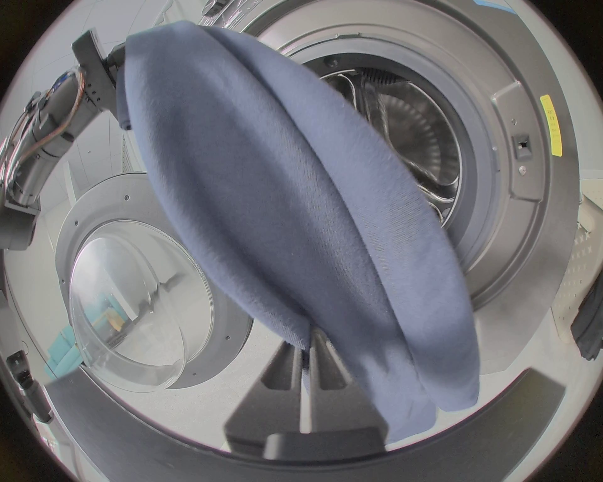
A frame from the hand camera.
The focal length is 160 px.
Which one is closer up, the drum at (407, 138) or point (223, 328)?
point (223, 328)
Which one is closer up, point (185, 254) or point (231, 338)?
point (185, 254)
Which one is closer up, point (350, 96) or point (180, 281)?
point (180, 281)
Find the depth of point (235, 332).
0.280 m
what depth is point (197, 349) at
0.244 m
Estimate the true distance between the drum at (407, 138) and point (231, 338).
0.595 m
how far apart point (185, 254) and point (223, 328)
0.155 m
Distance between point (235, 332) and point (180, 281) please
0.143 m
